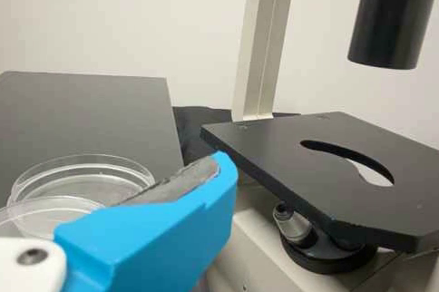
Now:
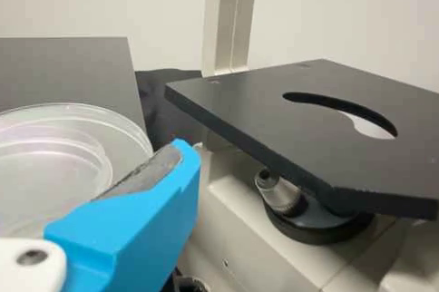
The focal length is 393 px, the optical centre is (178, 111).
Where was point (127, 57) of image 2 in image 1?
[166, 98]
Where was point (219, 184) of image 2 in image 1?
[242, 215]
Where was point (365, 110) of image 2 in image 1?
[370, 160]
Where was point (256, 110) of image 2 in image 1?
[276, 153]
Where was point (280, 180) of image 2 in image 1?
[294, 213]
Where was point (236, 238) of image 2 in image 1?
[254, 265]
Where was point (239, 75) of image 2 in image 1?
[264, 122]
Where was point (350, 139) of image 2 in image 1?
[354, 184]
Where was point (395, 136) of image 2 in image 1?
[393, 184]
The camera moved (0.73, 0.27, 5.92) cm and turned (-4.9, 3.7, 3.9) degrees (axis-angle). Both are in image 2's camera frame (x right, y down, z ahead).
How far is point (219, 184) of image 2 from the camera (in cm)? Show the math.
Match in image 1: (242, 215)
Lens distortion: small
With the camera's turn undone = (242, 215) rotated by (4.9, -3.7, -3.9) degrees = (221, 175)
Parallax in y = 175 - 184 = -9 px, too small to triangulate
Estimated depth: about 33.6 cm
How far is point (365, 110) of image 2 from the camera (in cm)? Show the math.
Match in image 1: (370, 160)
Lens distortion: small
With the camera's turn undone = (370, 160) rotated by (4.9, -3.7, -3.9) degrees = (340, 113)
Parallax in x = 340 - 365 = -25 px
Pixels from centre = 340 - 178 = 162 px
Depth = (focal length * move right - pixels from centre * move ahead) / parallax = (393 * 0.73 - 162 * 5.92) / (-25) = (286.89 - 959.04) / (-25) = -672.15 / (-25) = 26.9 cm
